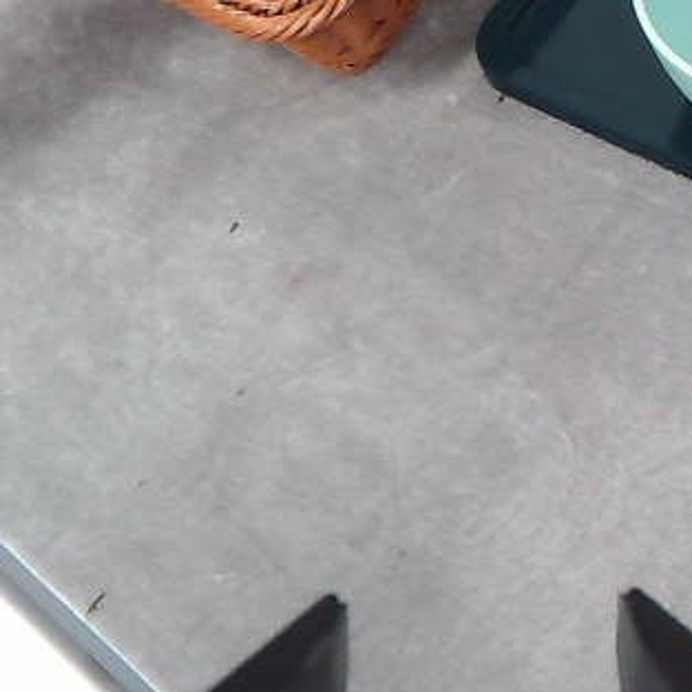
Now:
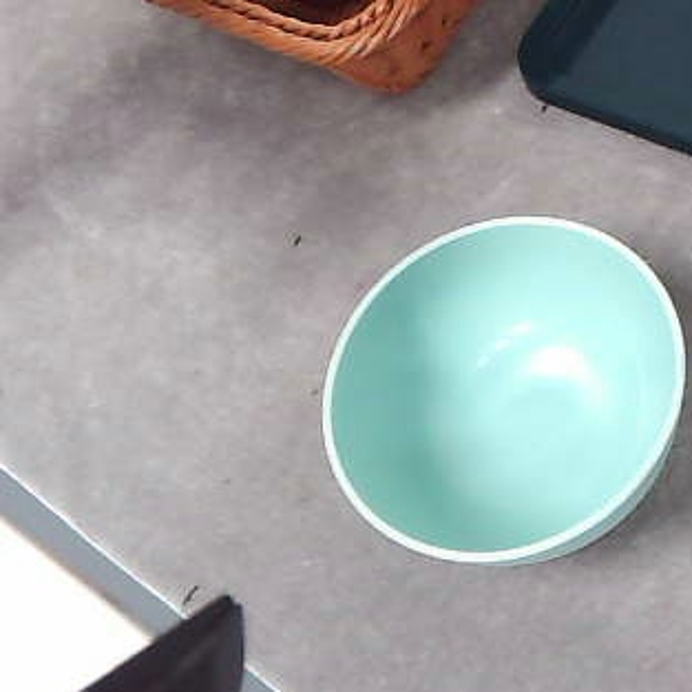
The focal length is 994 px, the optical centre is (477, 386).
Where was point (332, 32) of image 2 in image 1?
[272, 7]
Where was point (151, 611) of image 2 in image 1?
[55, 614]
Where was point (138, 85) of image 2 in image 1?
[81, 46]
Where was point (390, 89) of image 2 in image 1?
[341, 68]
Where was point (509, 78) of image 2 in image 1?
[467, 64]
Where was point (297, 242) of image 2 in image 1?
[234, 228]
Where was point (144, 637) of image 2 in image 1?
[47, 644]
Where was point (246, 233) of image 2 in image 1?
[181, 215]
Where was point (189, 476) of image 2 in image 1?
[104, 474]
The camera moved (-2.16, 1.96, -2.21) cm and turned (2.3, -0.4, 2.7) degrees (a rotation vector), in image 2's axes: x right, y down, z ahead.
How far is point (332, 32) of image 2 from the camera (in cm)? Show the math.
Same point in image 1: (272, 7)
Lens distortion: small
Corrected for the turn = (272, 7) rotated by (-2.3, 0.4, -2.7) degrees = (266, 62)
Shift in x = 266 − 332 = -66 px
Pixels from centre = 266 − 477 = -211 px
Depth = (focal length × move right − pixels from centre × move ahead) ÷ shift = (994 × (-2.16) − (-211) × (-2.21)) ÷ (-66) = (-2147.04 − 466.31) ÷ (-66) = -2613.35 ÷ (-66) = 39.6 cm
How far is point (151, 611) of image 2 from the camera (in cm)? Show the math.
Same point in image 1: (55, 614)
Lens distortion: small
Corrected for the turn = (55, 614) rotated by (-2.3, 0.4, -2.7) degrees = (71, 675)
Shift in x = 71 − 151 = -80 px
Pixels from centre = 71 − 477 = -406 px
Depth = (focal length × move right − pixels from centre × move ahead) ÷ shift = (994 × (-2.16) − (-406) × (-2.21)) ÷ (-80) = (-2147.04 − 897.26) ÷ (-80) = -3044.3 ÷ (-80) = 38.1 cm
